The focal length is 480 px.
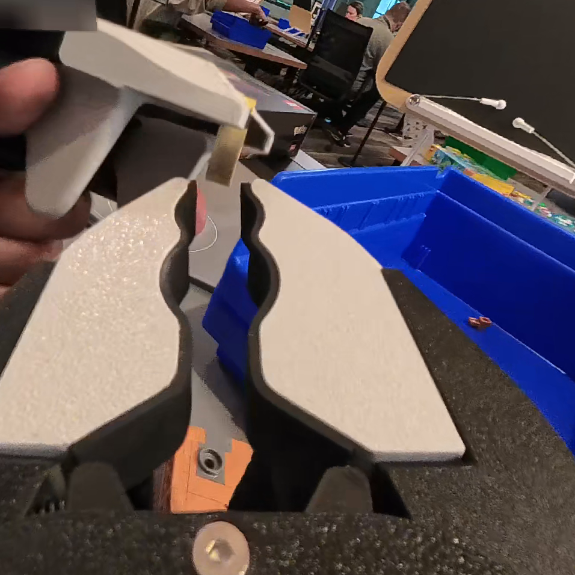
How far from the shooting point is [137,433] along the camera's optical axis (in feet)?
0.230

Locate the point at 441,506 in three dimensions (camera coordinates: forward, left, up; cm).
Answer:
(6.6, -1.7, -2.5)

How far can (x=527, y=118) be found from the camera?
54.0 cm

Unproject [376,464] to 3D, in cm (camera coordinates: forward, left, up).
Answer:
(6.9, -1.0, -2.2)

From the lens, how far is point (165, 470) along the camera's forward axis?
8.29 inches

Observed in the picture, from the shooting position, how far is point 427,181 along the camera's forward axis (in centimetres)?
44.6

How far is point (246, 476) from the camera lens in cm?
22.2

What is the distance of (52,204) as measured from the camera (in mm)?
129

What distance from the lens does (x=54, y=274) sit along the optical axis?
86 mm

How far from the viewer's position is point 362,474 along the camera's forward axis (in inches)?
2.71

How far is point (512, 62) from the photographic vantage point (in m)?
0.543
